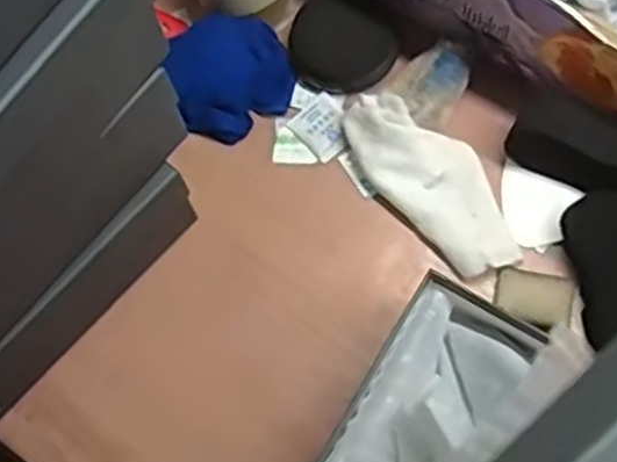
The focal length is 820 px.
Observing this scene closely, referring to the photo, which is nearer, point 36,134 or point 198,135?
point 36,134

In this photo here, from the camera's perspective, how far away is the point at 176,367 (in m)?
0.651

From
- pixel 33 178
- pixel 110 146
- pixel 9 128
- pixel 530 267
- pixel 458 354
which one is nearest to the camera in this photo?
pixel 9 128

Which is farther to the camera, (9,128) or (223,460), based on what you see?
(223,460)

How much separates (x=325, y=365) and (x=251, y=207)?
0.144 meters

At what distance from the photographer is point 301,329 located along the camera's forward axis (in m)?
0.649

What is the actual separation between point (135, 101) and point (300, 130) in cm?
21.0

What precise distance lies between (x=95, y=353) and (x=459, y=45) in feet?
1.273

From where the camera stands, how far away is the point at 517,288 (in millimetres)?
642

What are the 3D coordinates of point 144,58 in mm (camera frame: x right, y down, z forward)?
(-98, -104, 490)

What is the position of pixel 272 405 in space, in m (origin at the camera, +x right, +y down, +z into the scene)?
(-0.027, 0.132, 0.633)

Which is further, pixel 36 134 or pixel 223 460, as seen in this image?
pixel 223 460

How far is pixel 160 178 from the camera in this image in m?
0.592

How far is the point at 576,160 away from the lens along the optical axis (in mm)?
641

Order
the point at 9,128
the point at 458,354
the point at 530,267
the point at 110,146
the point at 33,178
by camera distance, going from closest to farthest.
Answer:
the point at 9,128 < the point at 33,178 < the point at 110,146 < the point at 458,354 < the point at 530,267

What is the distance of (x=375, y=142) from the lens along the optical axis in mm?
662

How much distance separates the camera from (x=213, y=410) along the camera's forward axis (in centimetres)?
63.8

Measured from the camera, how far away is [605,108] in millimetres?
624

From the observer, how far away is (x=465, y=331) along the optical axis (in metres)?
0.579

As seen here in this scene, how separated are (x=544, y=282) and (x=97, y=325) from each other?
35.4cm

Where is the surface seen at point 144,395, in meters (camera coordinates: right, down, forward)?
(-0.126, 0.126, 0.644)

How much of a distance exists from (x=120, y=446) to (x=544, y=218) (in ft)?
1.219

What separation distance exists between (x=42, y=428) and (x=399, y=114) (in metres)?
0.366
